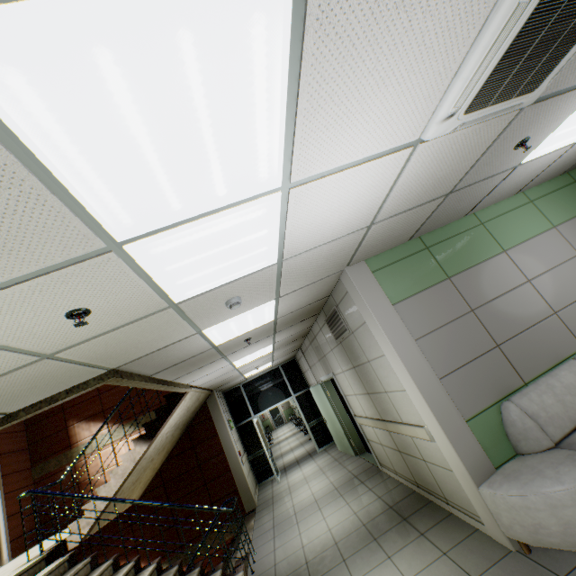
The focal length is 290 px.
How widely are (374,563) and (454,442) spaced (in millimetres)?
1916

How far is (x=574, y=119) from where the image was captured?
9.29ft

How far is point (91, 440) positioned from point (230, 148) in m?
6.92

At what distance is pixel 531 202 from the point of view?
173 inches

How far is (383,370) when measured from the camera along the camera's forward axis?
3.98m

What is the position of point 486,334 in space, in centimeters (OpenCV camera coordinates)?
(247, 58, 359)

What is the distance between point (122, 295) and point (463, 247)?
4.20m

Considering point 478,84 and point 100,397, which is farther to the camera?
point 100,397

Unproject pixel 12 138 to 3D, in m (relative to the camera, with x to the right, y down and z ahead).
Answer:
(-0.87, -0.48, 0.91)

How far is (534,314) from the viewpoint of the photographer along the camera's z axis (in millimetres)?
3727

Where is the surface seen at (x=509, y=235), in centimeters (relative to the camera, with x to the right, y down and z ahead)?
(320, -76, 416)

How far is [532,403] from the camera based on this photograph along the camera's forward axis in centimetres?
313

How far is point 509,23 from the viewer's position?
1.33 meters

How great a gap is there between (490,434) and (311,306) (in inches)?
110

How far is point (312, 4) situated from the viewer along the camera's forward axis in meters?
0.95

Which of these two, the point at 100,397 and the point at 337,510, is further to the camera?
the point at 100,397

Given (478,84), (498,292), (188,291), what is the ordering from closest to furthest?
(478,84) → (188,291) → (498,292)

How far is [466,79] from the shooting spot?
61.2 inches

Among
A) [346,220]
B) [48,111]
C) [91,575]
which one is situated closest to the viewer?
[48,111]

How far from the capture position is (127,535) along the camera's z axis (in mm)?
7359

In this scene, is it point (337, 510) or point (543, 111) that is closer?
point (543, 111)

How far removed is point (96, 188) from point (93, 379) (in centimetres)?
274

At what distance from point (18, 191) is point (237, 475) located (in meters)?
8.86
